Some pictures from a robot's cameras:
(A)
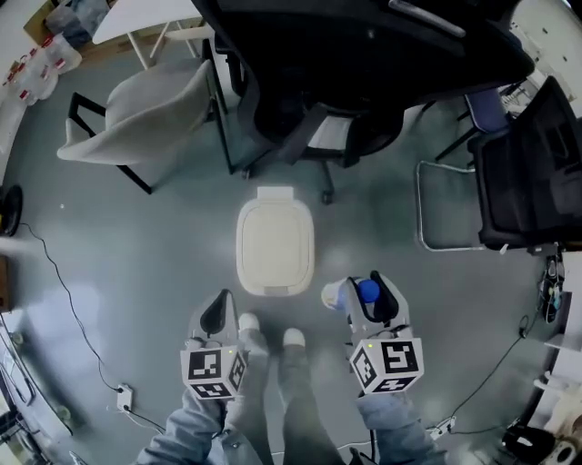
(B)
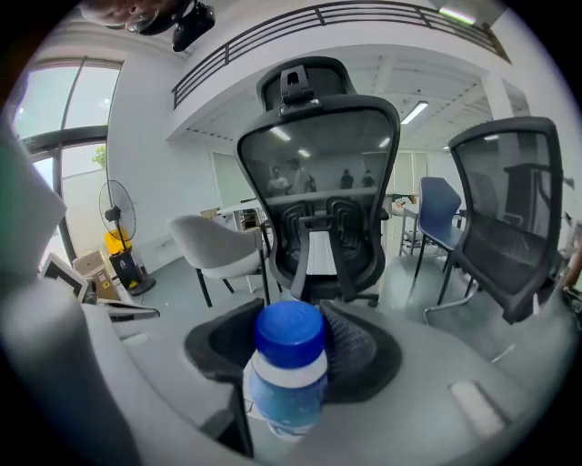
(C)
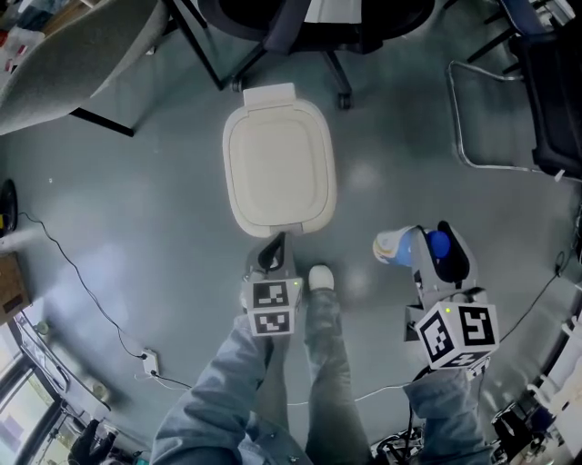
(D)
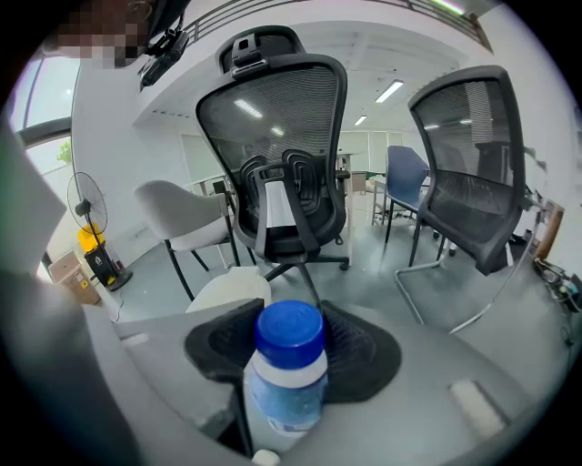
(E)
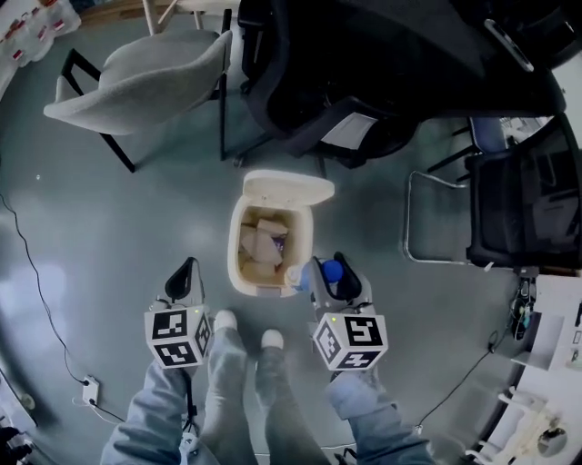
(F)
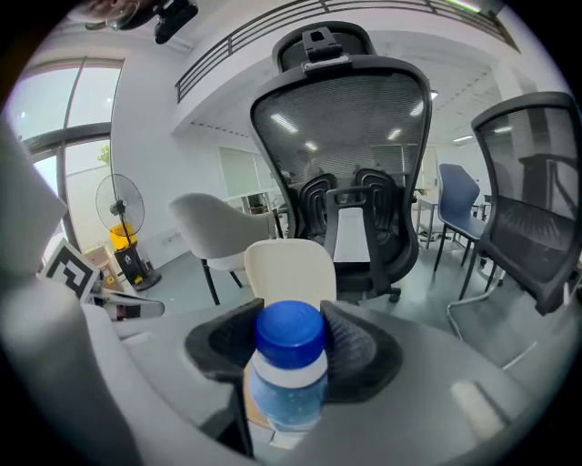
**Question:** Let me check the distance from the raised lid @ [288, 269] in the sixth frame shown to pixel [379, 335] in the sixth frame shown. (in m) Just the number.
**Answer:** 0.22

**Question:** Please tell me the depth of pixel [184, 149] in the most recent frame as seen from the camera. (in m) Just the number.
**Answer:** 2.18

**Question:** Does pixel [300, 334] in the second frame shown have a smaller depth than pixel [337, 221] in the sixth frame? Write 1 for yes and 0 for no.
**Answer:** 1

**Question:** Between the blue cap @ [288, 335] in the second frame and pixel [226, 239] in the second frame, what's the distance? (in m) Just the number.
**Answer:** 0.55

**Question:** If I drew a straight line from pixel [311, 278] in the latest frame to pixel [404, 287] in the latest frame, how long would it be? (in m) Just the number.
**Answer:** 0.96

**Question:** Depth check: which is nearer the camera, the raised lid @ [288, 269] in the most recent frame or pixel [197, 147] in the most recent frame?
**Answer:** raised lid @ [288, 269] in the most recent frame

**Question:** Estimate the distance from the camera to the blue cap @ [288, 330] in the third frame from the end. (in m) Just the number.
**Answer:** 0.08

